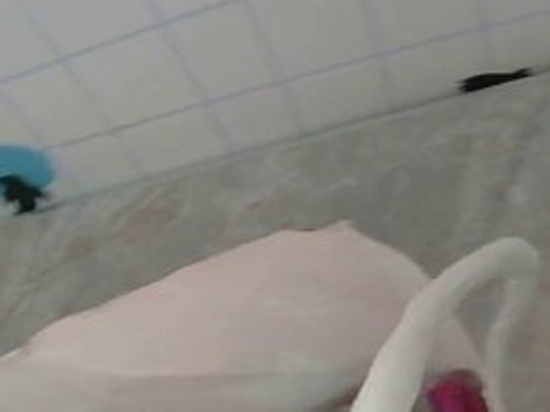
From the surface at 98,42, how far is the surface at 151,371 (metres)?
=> Estimated: 0.364 metres.
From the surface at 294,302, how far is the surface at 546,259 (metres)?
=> Estimated: 0.285 metres.
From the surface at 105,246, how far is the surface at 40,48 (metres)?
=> Estimated: 0.151 metres.
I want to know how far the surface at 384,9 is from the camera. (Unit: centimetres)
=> Somewhere near 55.1 centimetres.
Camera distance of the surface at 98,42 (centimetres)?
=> Maybe 57.2 centimetres.
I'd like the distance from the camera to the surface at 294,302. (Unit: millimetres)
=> Looks like 240 millimetres.
